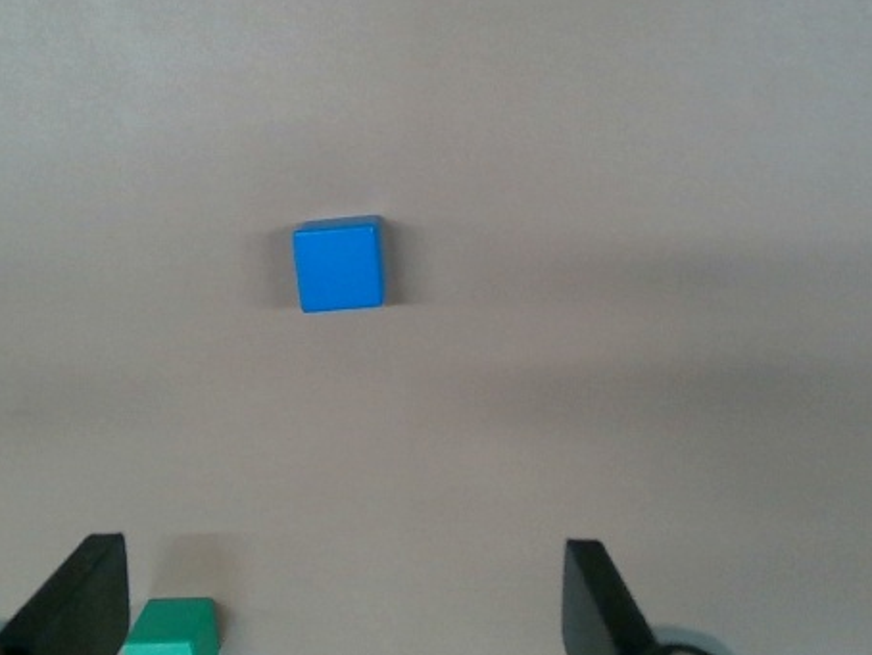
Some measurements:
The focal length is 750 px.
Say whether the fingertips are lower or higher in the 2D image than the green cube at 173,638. higher
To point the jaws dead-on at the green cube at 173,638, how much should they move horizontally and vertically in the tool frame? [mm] 145 millimeters to the left, then 223 millimeters down
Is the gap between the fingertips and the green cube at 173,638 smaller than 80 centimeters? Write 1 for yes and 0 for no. 1
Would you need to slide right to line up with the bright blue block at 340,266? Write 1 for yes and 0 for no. 0
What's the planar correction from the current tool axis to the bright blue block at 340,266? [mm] 23 millimeters to the left, then 40 millimeters up
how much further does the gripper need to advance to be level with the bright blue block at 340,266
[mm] 286 millimeters
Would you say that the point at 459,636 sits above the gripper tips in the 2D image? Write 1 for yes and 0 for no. 0
